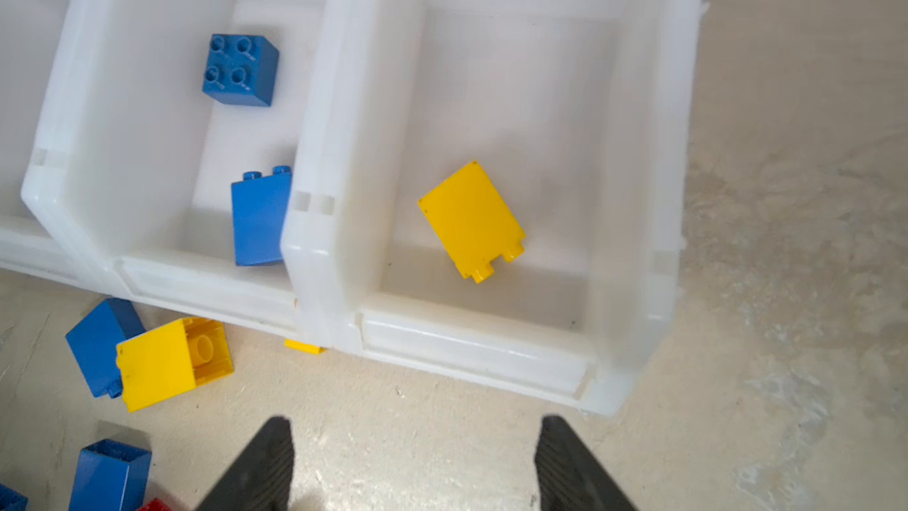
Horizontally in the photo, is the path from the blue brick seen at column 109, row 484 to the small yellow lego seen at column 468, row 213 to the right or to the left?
right
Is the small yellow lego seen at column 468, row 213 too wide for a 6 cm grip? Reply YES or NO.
NO
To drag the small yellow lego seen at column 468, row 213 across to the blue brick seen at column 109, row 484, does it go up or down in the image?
down
